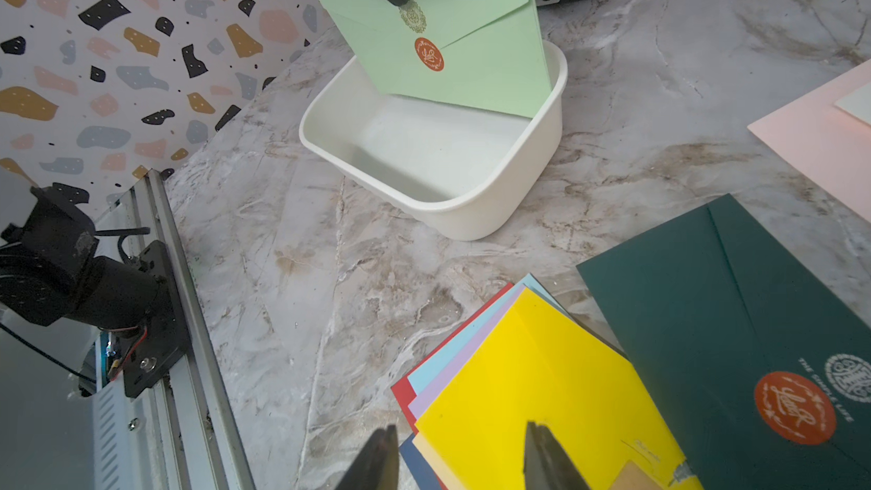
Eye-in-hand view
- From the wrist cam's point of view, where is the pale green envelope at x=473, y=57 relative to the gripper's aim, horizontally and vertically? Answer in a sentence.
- Slide 0.006 m to the right and 0.087 m up.
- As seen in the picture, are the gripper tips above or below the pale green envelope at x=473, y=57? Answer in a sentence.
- The gripper tips appear below the pale green envelope at x=473, y=57 in the picture.
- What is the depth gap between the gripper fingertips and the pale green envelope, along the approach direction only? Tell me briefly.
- 0.234 m.
